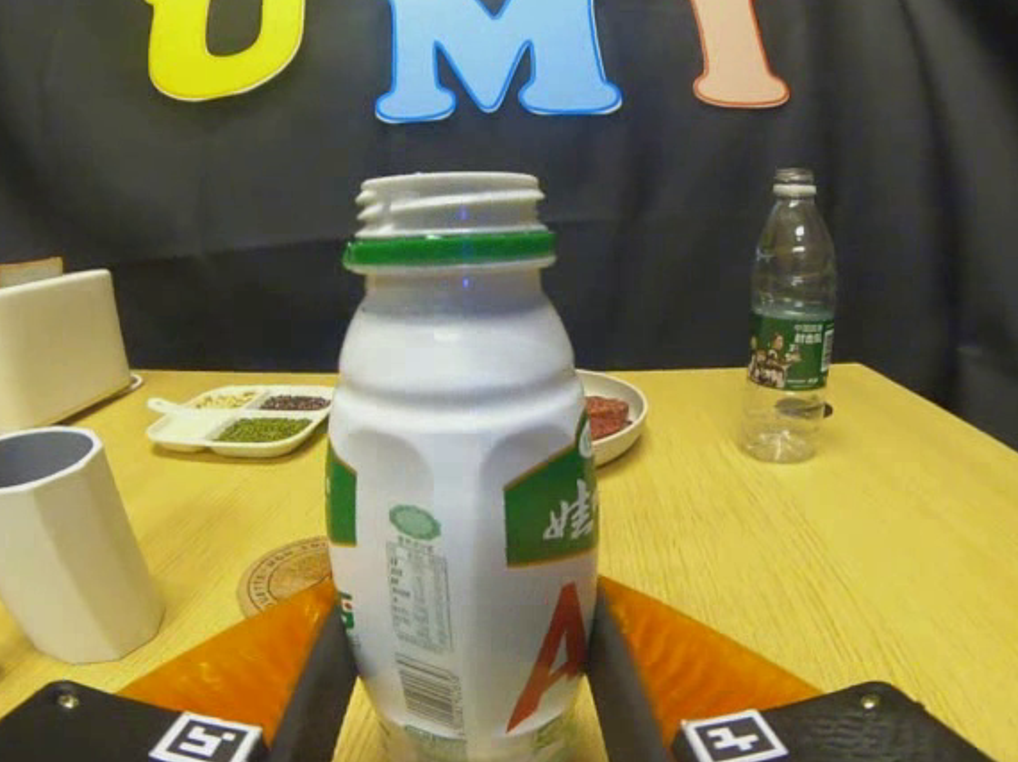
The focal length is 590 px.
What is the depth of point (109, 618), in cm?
19.0
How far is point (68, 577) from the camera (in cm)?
17.5
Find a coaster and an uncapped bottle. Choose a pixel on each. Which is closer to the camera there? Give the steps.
Coaster: pixel (284, 573), depth ~ 27.8 cm
Uncapped bottle: pixel (463, 479), depth ~ 9.4 cm
Depths: 9.4 < 27.8
Closer to the camera: uncapped bottle
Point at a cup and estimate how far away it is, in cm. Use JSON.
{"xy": [45, 546], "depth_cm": 16.8}
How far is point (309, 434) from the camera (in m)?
0.48
